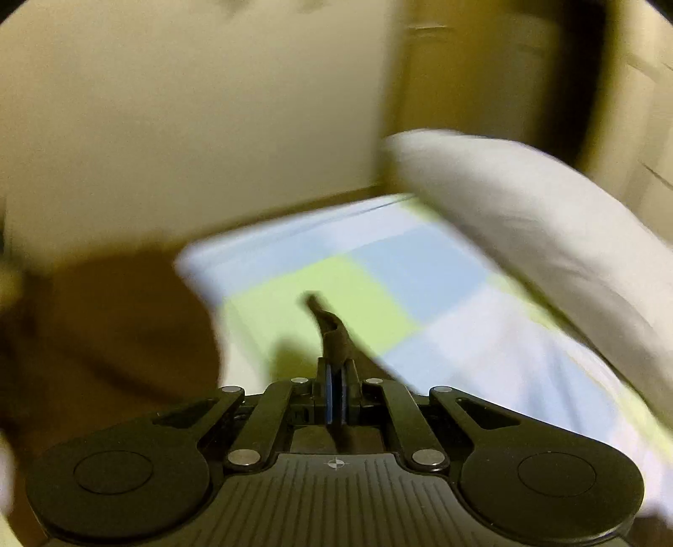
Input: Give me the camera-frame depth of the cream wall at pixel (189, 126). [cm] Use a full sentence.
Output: The camera sees the cream wall at pixel (189, 126) at a depth of 84.8 centimeters.
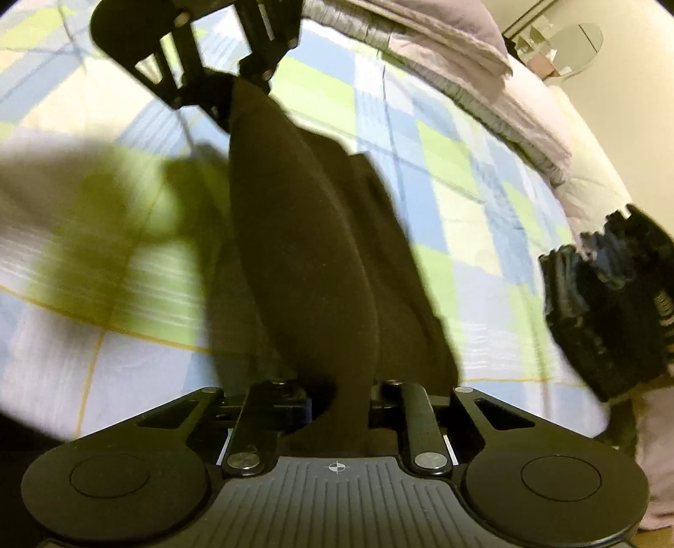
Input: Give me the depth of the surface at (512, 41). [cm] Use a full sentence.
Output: The camera sees the surface at (512, 41) at a depth of 138.5 centimeters.
